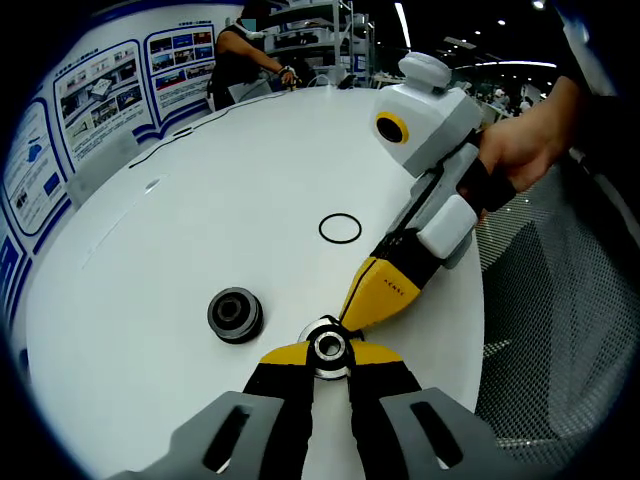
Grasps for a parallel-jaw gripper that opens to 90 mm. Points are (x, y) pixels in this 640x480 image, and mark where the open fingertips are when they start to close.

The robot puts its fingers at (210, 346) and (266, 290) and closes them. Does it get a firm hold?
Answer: Yes

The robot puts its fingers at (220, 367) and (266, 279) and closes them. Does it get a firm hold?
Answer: Yes

